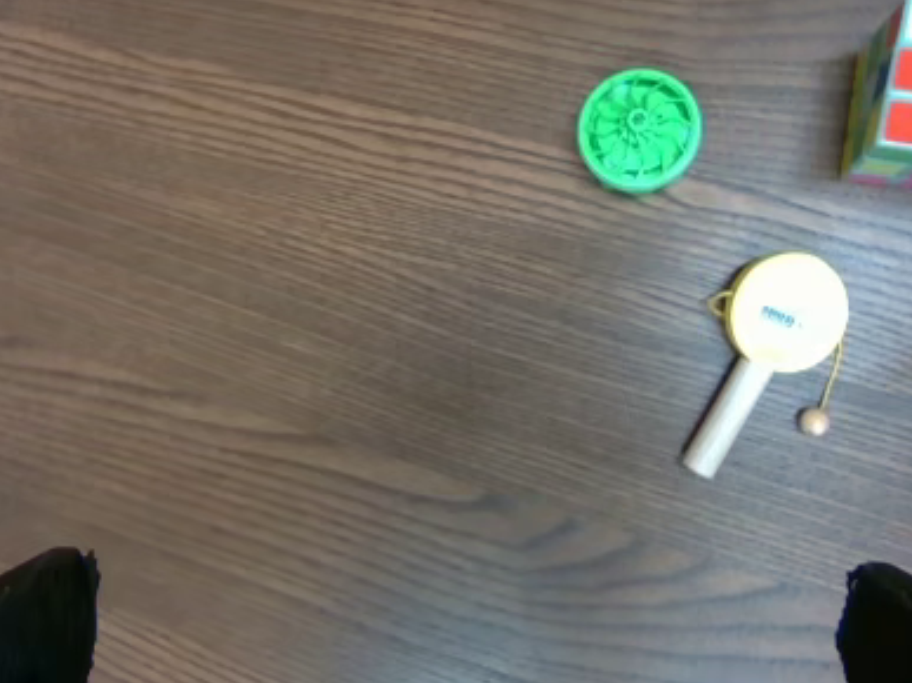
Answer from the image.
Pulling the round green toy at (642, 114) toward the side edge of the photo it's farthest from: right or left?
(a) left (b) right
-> (a)
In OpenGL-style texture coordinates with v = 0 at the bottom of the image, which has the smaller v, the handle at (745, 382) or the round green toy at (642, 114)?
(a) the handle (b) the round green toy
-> (a)
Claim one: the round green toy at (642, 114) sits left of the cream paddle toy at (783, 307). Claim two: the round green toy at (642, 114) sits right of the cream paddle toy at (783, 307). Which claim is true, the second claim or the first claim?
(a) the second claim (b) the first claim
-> (b)
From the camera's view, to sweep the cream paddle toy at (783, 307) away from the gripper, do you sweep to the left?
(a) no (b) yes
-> (a)
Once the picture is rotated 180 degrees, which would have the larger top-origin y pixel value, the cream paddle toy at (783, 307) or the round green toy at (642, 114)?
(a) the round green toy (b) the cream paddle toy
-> (a)
